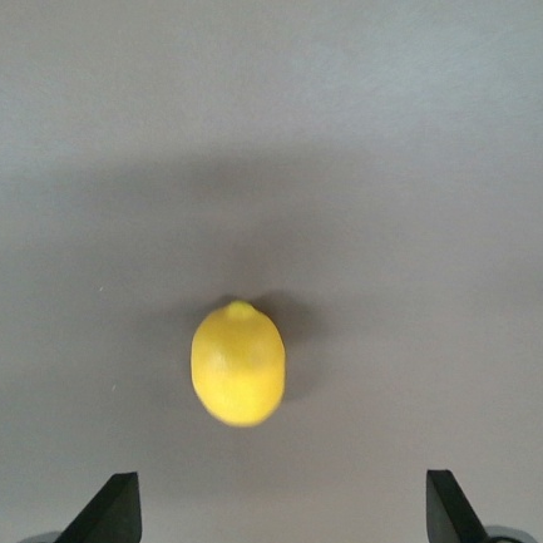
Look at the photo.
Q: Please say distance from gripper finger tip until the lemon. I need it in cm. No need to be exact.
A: around 15 cm
